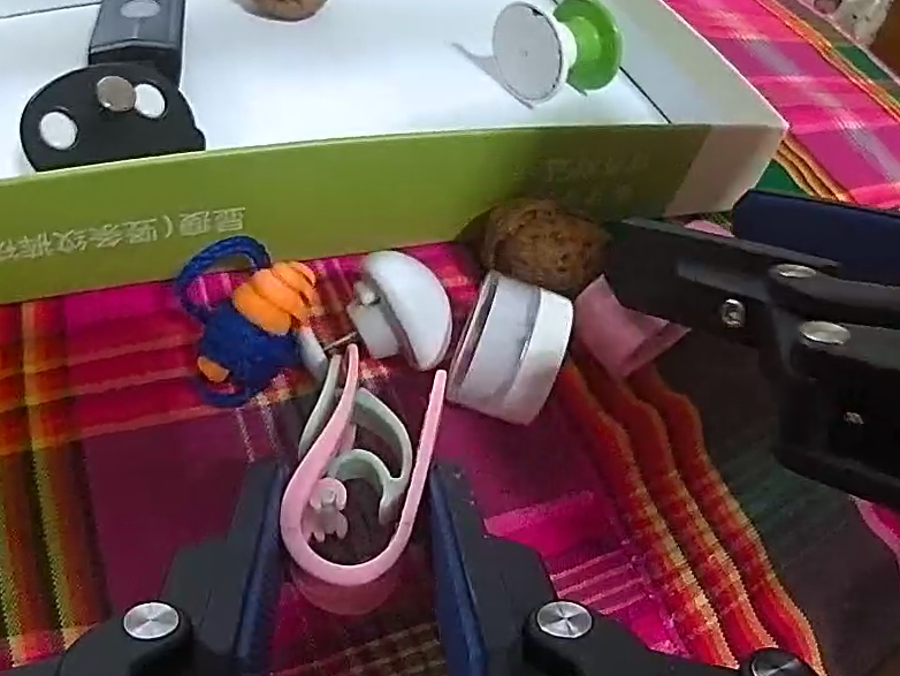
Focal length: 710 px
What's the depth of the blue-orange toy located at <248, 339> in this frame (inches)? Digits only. 5.1
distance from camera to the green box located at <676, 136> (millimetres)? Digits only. 164
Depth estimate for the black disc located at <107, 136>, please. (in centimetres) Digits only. 15.9
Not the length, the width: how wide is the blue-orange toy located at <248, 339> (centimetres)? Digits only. 2.3
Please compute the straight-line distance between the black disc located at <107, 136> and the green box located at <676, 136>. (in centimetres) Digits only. 14.1
